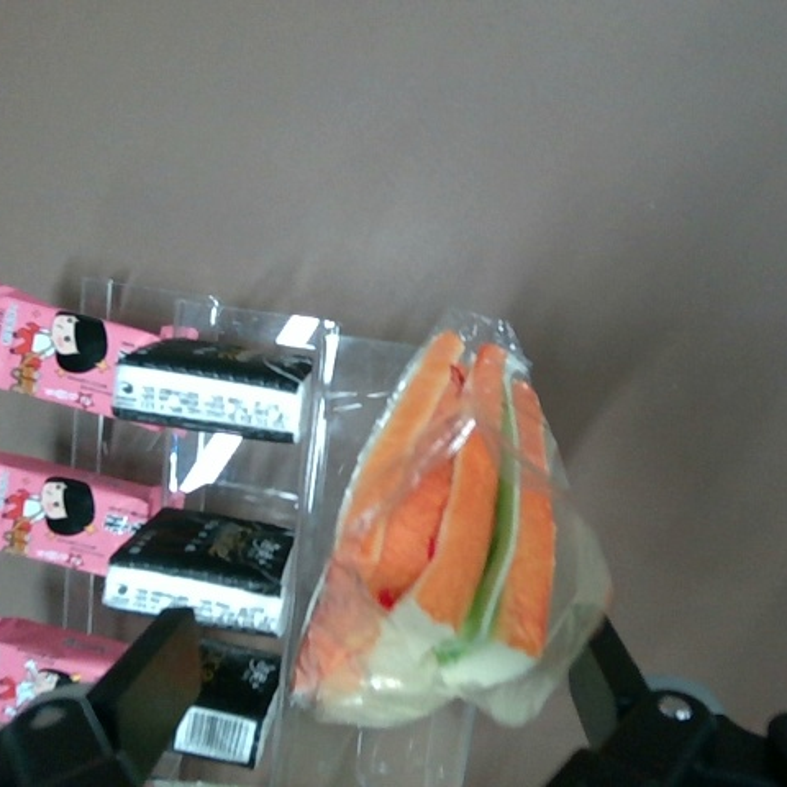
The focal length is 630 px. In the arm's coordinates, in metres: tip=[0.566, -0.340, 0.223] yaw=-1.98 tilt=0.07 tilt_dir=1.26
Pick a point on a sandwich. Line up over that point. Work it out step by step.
Sandwich: at (454, 525)
Where the gripper would land: (389, 611)
Offset right in the picture ≈ 0.016 m
Offset up in the picture ≈ 0.022 m
Picture right, in the arm's axes = (cos(yaw), sin(yaw)) = (cos(-1.98), sin(-1.98)) = (-0.398, -0.917)
Picture up, in the arm's axes = (-sin(yaw), cos(yaw)) = (0.917, -0.398)
Move = offset right × picture right + offset up × picture up = 0.016 × (-0.398, -0.917) + 0.022 × (0.917, -0.398) = (0.014, -0.023) m
Goal = tip + move = (0.566, -0.340) + (0.014, -0.023) = (0.580, -0.363) m
Distance to move = √(0.014² + (-0.023)²) = 0.027 m
Lined up already (within 0.02 m)? 0.027 ≥ 0.02, so no
